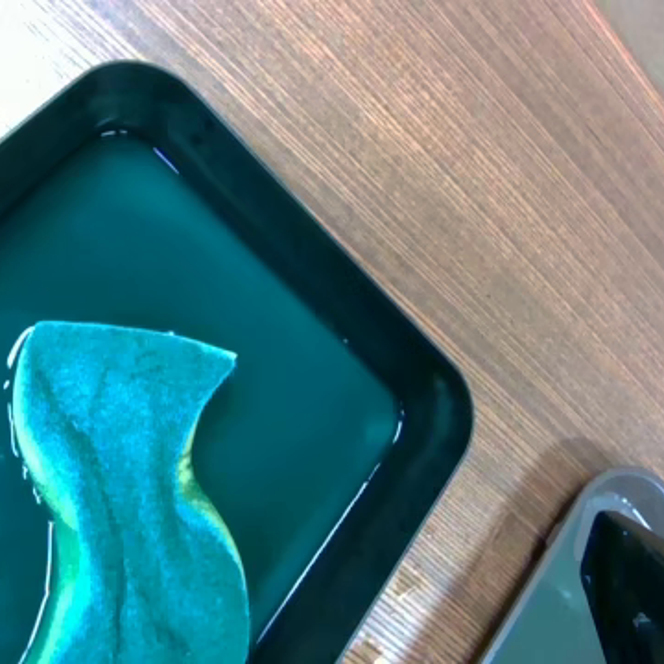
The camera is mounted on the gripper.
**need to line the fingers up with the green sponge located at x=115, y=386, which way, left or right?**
Left

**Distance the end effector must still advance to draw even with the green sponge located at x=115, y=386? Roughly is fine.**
About 9 cm

